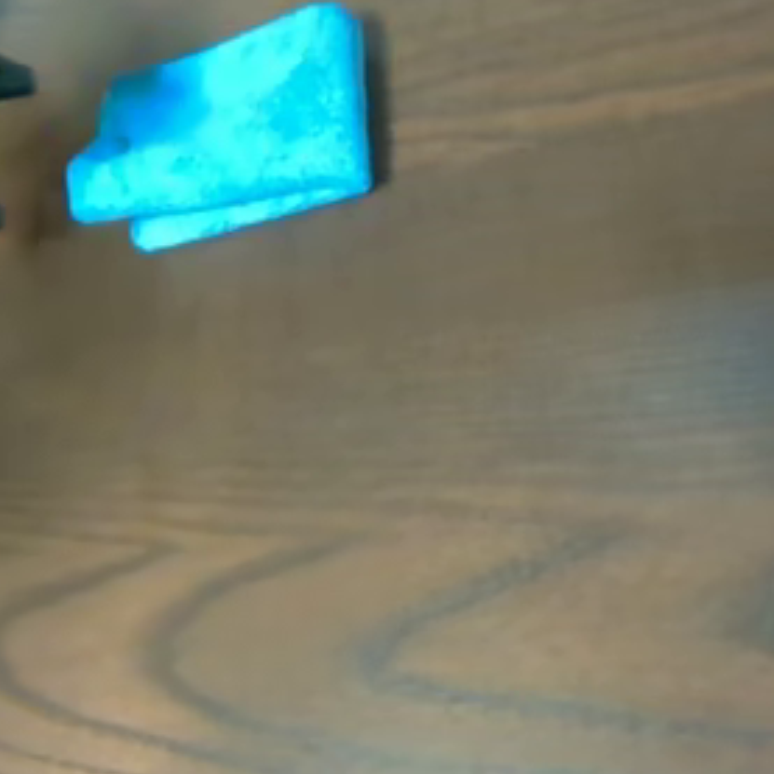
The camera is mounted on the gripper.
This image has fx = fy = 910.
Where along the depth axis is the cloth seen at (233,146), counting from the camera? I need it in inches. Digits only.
17.4

